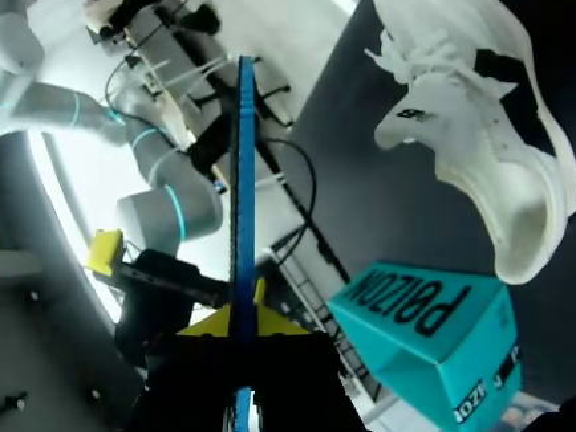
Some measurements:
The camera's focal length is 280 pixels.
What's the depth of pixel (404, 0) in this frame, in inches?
Somewhere near 6.5 in.
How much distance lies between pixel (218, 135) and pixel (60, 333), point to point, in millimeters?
Estimated: 2848 mm.
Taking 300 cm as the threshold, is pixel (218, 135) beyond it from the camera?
no
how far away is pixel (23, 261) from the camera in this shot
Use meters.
It's roughly 1.827 m from the lens.
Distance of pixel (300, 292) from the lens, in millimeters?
Roughly 2745 mm from the viewpoint.
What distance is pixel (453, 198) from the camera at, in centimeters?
I'd say 33.7 cm.
